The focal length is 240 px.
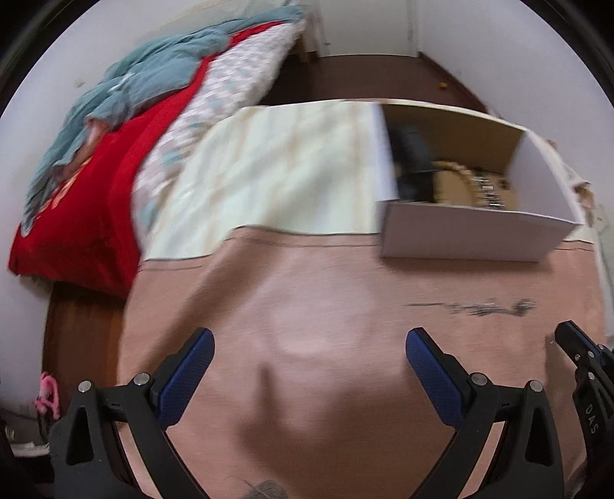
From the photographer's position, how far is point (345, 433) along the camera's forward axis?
0.13 m

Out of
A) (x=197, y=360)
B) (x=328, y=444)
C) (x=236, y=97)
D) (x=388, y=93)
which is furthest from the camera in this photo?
(x=388, y=93)

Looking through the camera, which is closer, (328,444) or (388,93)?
(328,444)

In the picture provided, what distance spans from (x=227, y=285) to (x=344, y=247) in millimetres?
100

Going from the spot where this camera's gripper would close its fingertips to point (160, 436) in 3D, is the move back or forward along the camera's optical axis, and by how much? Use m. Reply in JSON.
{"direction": "back", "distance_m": 0.091}

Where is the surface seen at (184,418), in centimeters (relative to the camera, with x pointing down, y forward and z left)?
(13.4, 14.6, 10.6)

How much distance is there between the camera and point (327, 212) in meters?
0.21

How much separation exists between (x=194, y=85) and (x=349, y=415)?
63.8cm

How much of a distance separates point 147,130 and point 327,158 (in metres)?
0.31

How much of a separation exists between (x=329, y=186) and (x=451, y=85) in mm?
1775

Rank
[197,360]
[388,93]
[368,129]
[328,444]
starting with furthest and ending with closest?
[388,93] > [368,129] > [328,444] > [197,360]

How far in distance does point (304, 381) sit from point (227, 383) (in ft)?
0.20

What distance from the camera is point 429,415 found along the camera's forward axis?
0.407 ft

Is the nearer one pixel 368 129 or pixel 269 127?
pixel 368 129

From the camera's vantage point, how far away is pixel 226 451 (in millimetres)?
132

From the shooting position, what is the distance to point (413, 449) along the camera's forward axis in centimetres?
11.4

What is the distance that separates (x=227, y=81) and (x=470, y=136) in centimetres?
51.2

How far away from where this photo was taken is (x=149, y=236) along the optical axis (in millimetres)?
257

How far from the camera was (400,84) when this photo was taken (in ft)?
3.72

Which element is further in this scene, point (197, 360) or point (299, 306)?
point (299, 306)

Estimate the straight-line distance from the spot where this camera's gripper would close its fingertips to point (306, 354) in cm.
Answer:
4.4

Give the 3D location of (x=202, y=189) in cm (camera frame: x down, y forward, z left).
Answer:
(-8.3, 24.7, 12.4)

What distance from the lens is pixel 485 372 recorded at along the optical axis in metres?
0.13

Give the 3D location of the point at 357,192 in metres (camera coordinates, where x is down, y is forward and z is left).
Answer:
(-0.065, 0.213, -0.046)

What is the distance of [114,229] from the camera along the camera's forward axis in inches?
10.00

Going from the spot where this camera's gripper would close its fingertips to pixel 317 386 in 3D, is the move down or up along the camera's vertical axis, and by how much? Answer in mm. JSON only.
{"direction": "down", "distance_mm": 54}

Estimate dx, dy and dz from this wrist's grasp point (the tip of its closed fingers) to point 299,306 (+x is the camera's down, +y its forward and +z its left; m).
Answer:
(0.000, 0.046, 0.007)
